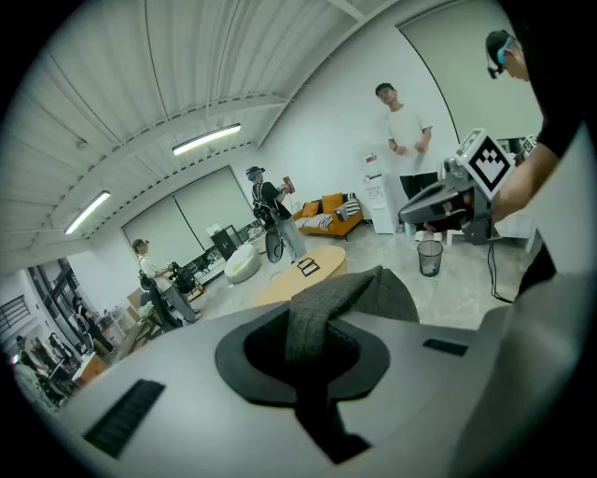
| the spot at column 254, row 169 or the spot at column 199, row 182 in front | the spot at column 254, row 169 |
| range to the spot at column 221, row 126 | 2.0m |
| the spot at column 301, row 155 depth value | 2.5m |
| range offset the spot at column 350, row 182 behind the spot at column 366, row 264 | 0.6m |
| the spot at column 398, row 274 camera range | 1.1m |
